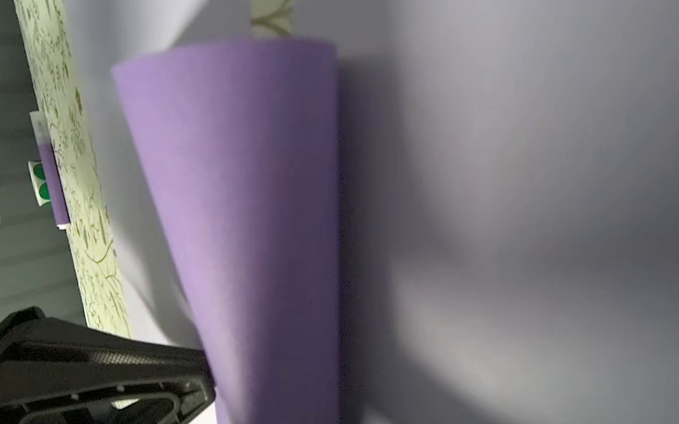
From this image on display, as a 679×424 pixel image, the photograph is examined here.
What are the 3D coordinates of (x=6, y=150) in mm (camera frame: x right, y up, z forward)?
(-462, 82, 490)

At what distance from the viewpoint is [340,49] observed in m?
0.077

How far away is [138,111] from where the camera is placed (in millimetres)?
65

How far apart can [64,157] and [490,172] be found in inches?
17.22

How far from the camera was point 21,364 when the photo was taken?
0.393ft

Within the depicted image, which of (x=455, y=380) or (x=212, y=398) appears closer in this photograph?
(x=455, y=380)

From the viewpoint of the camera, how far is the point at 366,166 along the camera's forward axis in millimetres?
77

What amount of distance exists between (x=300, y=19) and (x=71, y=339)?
0.436 ft

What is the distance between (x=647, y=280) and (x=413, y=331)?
0.035 m

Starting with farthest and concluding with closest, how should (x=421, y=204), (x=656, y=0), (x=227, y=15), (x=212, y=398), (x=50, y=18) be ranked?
(x=50, y=18) → (x=212, y=398) → (x=227, y=15) → (x=421, y=204) → (x=656, y=0)

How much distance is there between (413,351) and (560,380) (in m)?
0.024

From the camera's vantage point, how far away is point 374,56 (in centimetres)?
7.1

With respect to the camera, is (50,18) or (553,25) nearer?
(553,25)

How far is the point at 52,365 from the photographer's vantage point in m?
0.122

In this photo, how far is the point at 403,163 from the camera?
0.071 meters

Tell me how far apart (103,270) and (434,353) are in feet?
1.141

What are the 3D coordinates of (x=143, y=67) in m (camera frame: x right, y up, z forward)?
(-0.032, 0.022, 0.062)

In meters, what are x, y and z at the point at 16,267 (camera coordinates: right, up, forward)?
(-0.485, -0.076, 0.520)

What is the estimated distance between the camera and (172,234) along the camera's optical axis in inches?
2.76

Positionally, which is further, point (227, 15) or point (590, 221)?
point (227, 15)

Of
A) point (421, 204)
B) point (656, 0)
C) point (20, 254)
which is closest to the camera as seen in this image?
point (656, 0)

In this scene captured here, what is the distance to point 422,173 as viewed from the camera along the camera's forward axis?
69mm

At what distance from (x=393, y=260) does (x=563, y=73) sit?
3.7cm
